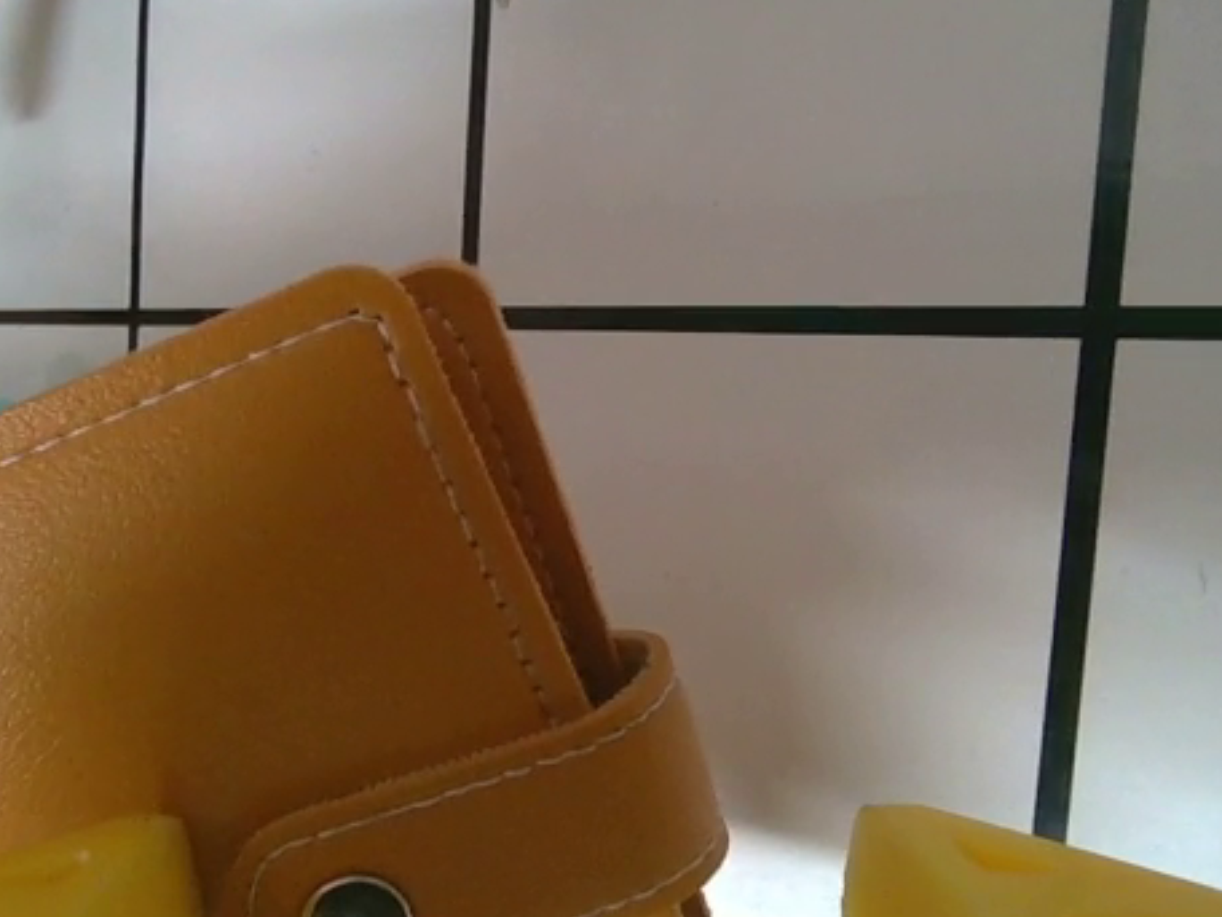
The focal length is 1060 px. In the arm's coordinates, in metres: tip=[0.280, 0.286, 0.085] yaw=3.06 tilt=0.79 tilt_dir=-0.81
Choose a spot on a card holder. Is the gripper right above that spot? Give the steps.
Card holder: pixel (121, 679)
Spot straight below the gripper: (518, 866)
Offset right in the image ≈ -0.018 m
Offset up in the image ≈ 0.019 m
Image right, in the arm's axes = (cos(yaw), sin(yaw)) = (cos(3.06), sin(3.06)) = (-0.997, 0.082)
Image up, in the arm's axes = (-sin(yaw), cos(yaw)) = (-0.082, -0.997)
Move = offset right * image right + offset up * image up = -0.018 * (-0.997, 0.082) + 0.019 * (-0.082, -0.997) = (0.016, -0.020) m
New position = tip + move = (0.280, 0.286) + (0.016, -0.020) = (0.296, 0.266) m
Distance to move = sqrt(0.016^2 + (-0.020)^2) = 0.026 m
Lined up (within 0.02 m)? 0.026 >= 0.02, so no
